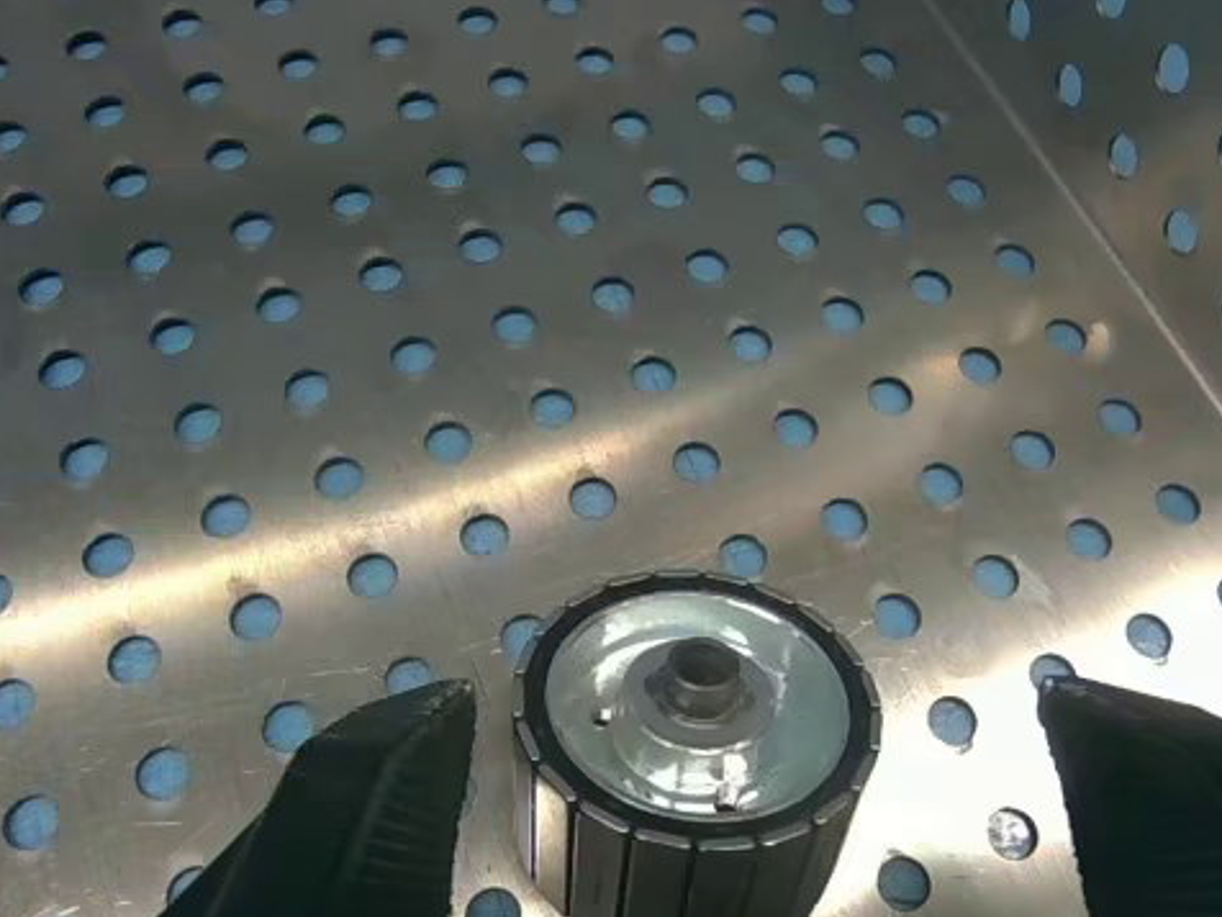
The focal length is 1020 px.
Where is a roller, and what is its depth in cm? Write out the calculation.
Position in the image: (699, 764)
Edge pixels: (517, 700), (846, 832)
Apparent size = √((846 − 517)² + (832 − 700)²) = 354 px
Physical size ≈ 3.9 cm
Distance = focal length × physical size / apparent size = 1020 × 3.9 / 354 = 11.2 cm
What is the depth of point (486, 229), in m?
0.191
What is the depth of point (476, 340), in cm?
18.0
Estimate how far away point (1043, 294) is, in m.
0.191
